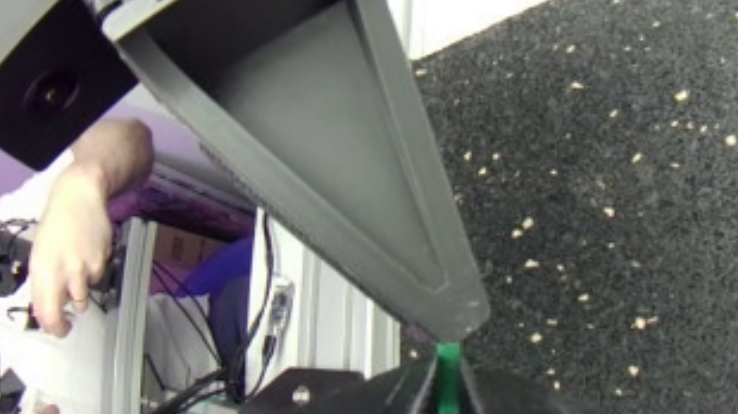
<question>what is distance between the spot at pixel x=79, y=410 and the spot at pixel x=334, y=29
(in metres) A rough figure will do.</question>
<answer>0.74</answer>
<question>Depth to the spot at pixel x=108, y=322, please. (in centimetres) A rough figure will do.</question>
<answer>67</answer>
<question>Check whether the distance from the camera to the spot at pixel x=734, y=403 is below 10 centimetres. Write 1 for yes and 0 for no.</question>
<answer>0</answer>
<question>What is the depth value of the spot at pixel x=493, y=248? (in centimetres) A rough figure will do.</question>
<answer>30</answer>
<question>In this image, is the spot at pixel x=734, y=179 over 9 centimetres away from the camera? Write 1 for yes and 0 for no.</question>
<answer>1</answer>
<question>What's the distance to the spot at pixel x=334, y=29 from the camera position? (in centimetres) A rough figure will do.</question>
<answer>11</answer>
